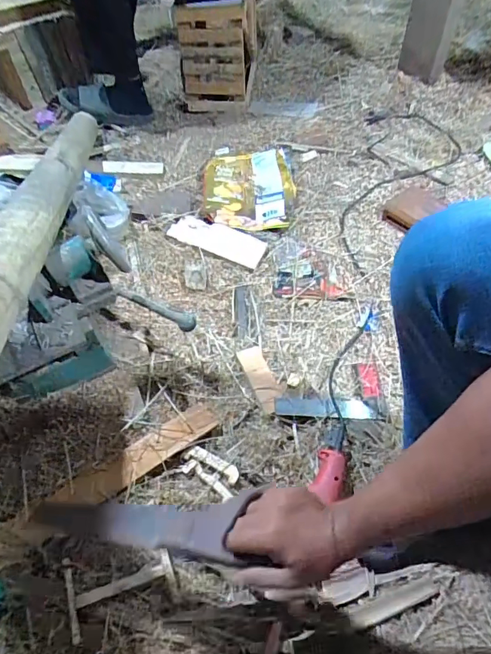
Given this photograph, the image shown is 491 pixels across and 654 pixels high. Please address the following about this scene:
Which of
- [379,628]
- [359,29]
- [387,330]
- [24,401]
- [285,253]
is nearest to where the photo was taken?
[379,628]

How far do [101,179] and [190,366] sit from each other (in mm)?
543

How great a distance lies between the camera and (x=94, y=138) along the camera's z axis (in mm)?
1394

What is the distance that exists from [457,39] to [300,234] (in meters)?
0.978

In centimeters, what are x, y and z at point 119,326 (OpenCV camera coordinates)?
(-24.7, -0.1, 91.2)

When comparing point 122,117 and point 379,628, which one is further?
point 122,117

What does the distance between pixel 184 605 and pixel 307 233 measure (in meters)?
0.804

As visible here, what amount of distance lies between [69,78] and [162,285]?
2.817ft

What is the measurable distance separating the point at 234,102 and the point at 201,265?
29.04 inches

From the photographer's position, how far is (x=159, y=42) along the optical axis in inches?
67.83

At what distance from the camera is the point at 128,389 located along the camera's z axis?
0.828 meters

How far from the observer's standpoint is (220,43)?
4.598 ft

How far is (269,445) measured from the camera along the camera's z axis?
78.5 cm

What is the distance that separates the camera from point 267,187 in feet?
3.986

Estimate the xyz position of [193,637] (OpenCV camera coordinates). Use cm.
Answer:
(-6.9, 41.4, 62.2)

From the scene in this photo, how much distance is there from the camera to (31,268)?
1.937ft

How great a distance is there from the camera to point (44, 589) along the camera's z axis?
0.617 meters

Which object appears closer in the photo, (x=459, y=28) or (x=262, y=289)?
(x=262, y=289)

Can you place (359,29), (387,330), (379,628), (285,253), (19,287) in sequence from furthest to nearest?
(359,29), (285,253), (387,330), (379,628), (19,287)

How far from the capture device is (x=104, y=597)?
2.055 feet

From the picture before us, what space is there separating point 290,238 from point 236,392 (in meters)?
0.427

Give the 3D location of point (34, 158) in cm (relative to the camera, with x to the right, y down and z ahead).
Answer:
(-59.3, -47.4, 131.1)

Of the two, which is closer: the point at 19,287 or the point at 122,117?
the point at 19,287
